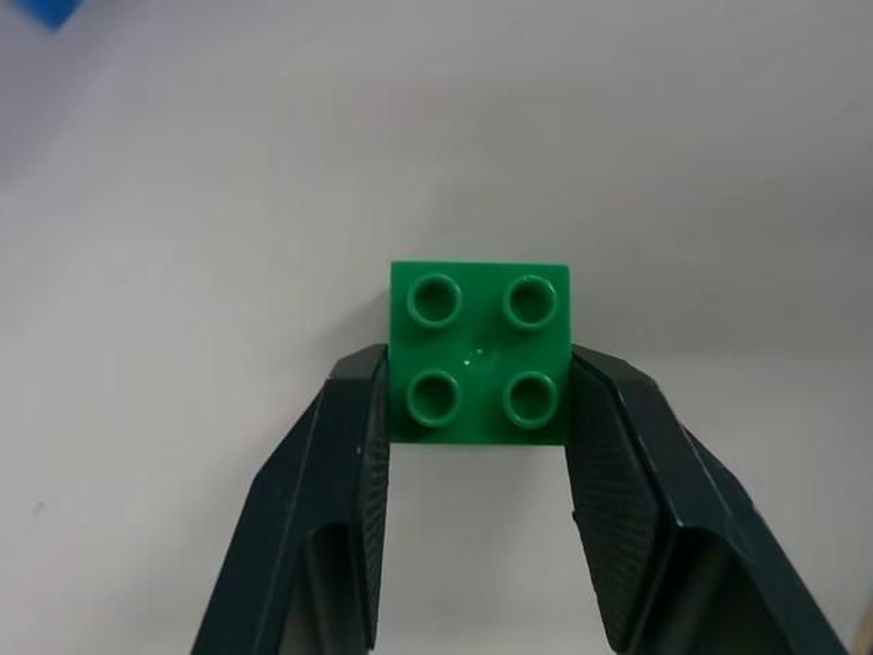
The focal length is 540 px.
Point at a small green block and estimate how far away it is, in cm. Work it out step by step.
Pixel: (480, 330)
Edges: (389, 351), (570, 354)
Apparent size = √((570 - 389)² + (354 - 351)²) = 181 px
Actual size ≈ 3.1 cm
Distance = focal length · actual size / apparent size = 540 · 3.1 / 181 = 9.2 cm
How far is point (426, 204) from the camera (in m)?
0.110
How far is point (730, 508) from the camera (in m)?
0.061
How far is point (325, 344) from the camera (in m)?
0.108
